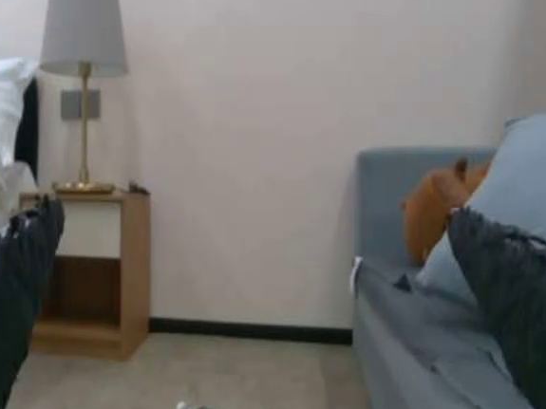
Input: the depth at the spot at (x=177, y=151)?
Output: 188.5 cm
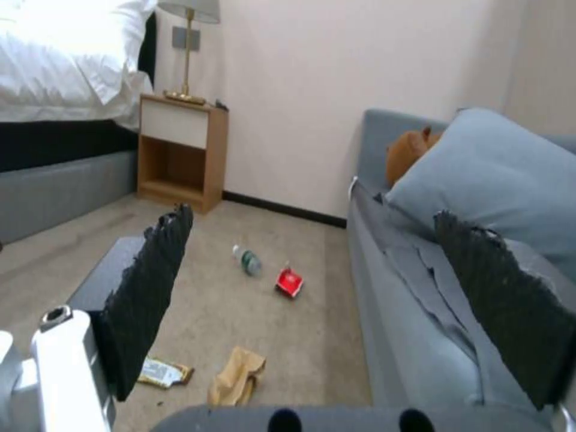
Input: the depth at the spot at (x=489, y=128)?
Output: 81.8 cm
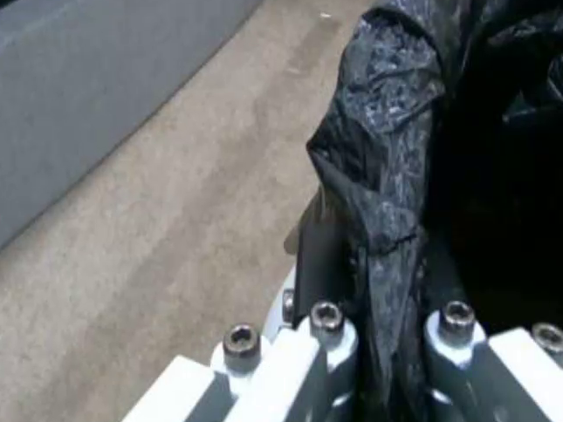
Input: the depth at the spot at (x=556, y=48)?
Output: 15.9 cm
